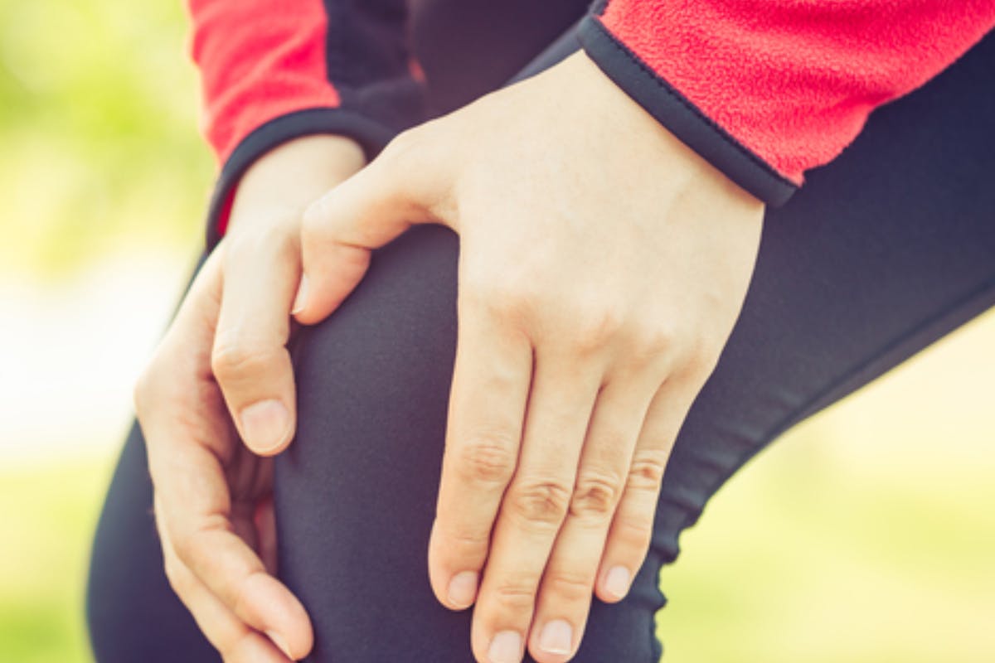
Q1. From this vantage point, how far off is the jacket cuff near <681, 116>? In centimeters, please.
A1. Close to 41.5 centimeters.

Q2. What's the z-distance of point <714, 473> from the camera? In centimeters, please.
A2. I'd say 47.9 centimeters.

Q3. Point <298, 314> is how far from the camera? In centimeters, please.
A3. Roughly 48.4 centimeters.

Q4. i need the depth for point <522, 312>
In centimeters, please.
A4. Somewhere near 40.9 centimeters.

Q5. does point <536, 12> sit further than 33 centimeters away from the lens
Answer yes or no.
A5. Yes

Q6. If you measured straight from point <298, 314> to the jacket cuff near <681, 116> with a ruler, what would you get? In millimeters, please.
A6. Around 153 millimeters.

